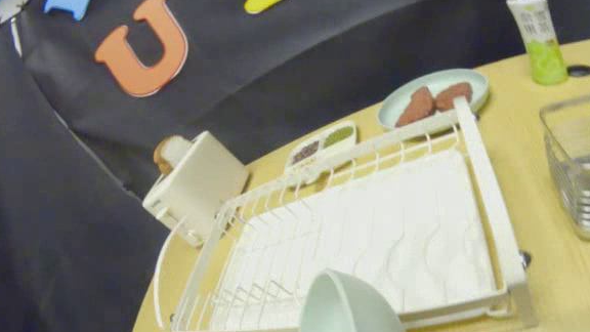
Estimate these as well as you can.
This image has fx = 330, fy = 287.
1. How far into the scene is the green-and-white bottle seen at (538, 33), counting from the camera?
Looks like 34.0cm.
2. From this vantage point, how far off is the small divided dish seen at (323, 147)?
Its depth is about 64.5cm.
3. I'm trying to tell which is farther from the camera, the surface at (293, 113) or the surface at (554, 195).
Looks like the surface at (293, 113).
